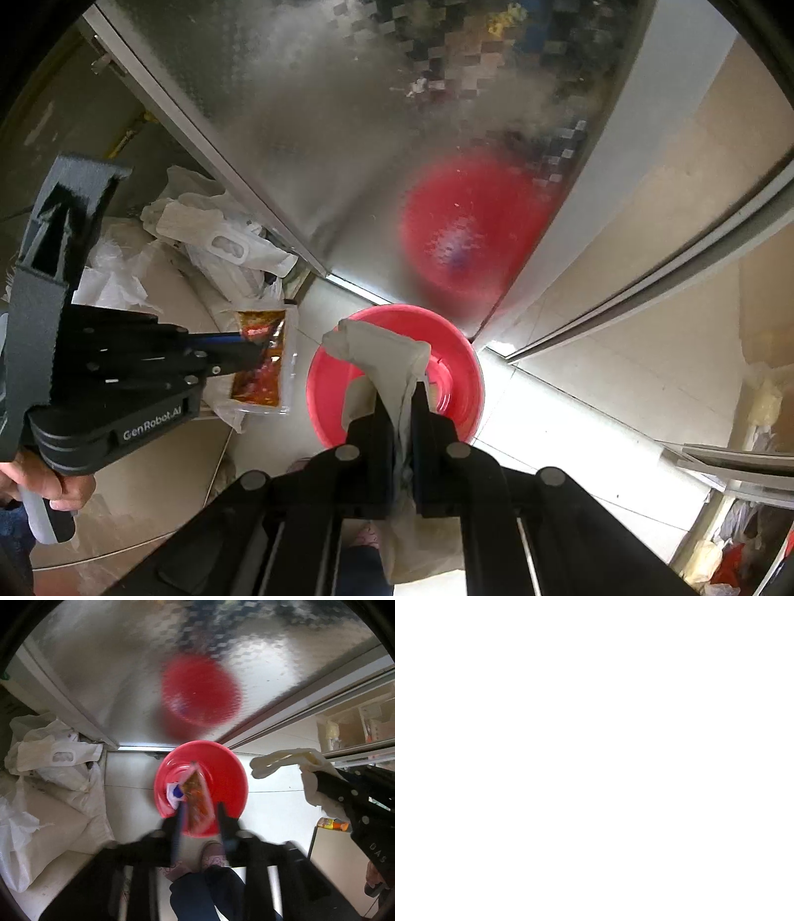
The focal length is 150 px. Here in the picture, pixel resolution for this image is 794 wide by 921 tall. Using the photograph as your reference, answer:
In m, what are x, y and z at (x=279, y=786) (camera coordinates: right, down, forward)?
(0.362, 0.096, 0.615)

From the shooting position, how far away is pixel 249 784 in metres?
0.569

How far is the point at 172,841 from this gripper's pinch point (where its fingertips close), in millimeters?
54

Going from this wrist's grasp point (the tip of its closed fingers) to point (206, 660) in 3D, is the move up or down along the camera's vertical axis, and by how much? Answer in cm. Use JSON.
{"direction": "up", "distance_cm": 12.5}

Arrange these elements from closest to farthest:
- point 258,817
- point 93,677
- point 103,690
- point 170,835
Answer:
point 170,835 → point 93,677 → point 103,690 → point 258,817

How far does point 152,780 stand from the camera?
0.472m

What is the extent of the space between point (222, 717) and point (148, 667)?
157mm

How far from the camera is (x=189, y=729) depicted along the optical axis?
293 millimetres

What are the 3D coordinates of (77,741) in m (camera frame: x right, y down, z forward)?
(-0.254, -0.050, 0.238)

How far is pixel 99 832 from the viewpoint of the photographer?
0.297 metres

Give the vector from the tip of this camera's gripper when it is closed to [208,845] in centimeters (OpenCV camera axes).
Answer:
(3.4, 25.9, 37.6)

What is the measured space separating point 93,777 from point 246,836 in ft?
1.229

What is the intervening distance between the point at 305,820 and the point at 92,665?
978 millimetres

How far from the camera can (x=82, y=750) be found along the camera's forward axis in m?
0.254

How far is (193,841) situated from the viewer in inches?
19.51

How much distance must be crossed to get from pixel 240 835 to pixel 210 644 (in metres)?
0.135

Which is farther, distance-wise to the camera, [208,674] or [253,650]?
[208,674]

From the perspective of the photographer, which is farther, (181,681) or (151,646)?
(181,681)

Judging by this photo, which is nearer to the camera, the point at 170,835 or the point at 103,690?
the point at 170,835

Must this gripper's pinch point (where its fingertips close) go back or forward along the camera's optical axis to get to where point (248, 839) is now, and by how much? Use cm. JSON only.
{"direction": "back", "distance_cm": 5.4}

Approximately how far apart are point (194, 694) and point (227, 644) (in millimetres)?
86

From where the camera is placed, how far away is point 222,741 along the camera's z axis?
40.1cm

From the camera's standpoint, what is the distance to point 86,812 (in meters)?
0.283

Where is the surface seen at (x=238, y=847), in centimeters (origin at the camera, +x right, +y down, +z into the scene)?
(2.2, 4.7, 7.5)

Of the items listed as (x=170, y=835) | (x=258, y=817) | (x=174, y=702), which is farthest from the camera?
(x=258, y=817)

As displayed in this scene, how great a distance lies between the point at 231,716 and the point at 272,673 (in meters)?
0.123

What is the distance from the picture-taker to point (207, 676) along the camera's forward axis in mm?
131
